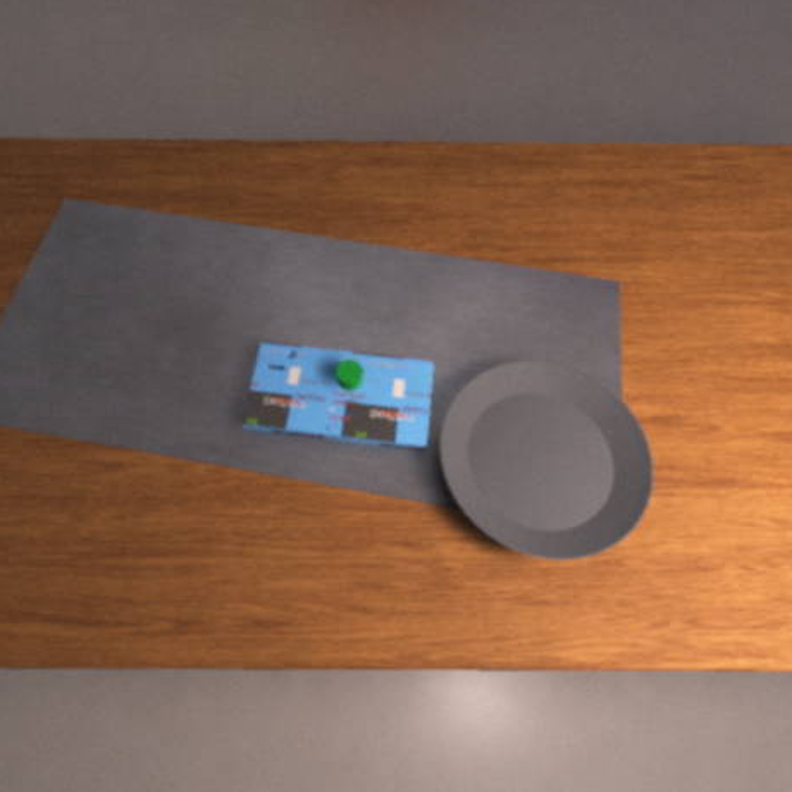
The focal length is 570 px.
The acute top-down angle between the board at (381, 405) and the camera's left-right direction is 6 degrees.
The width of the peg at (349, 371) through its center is 1 inch.
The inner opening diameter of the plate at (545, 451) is 7 inches.
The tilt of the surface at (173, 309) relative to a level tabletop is 0 degrees.
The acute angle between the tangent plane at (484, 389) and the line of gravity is 58 degrees.
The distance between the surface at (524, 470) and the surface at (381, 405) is 6 inches.
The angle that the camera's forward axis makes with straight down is 27 degrees.
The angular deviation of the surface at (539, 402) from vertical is 88 degrees.
